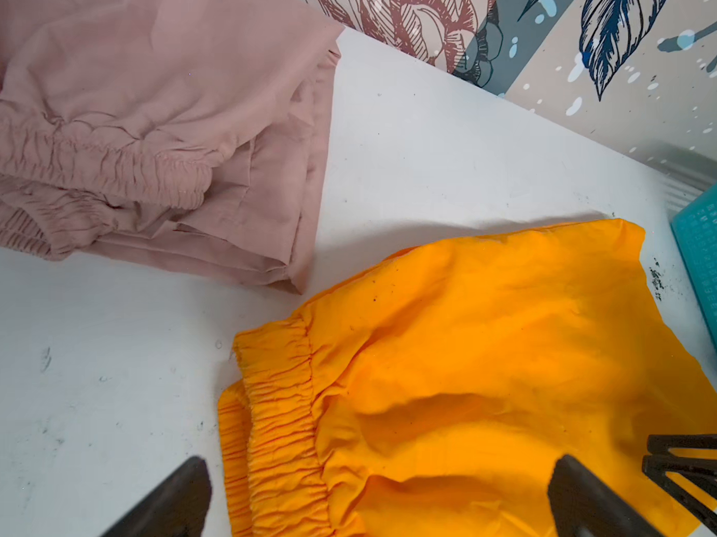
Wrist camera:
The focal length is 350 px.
What distance along the pointing axis separates the jaws from the orange shorts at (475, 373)? I need it in centimeters. Answer: 16.6 cm.
How big is the sideways gap from the hand to the orange shorts, and which way? I need it in centimeters. Answer: Right by 8.5 cm.
